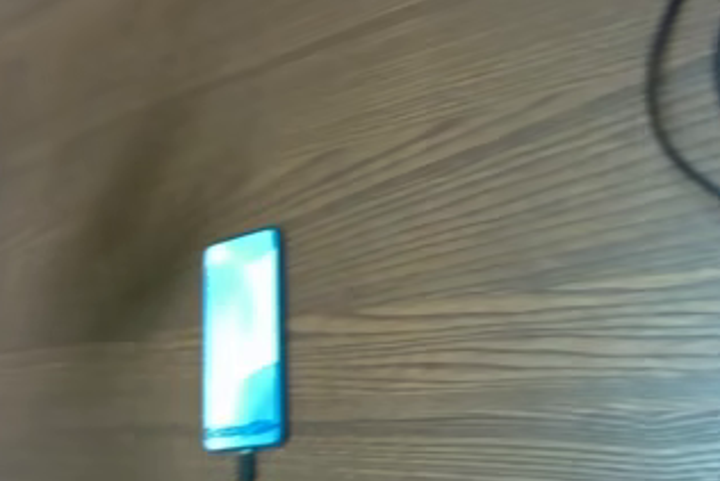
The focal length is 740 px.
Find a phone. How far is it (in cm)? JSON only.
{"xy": [247, 258], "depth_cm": 54.7}
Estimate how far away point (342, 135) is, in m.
0.530
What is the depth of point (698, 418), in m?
0.375
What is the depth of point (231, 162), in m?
0.587
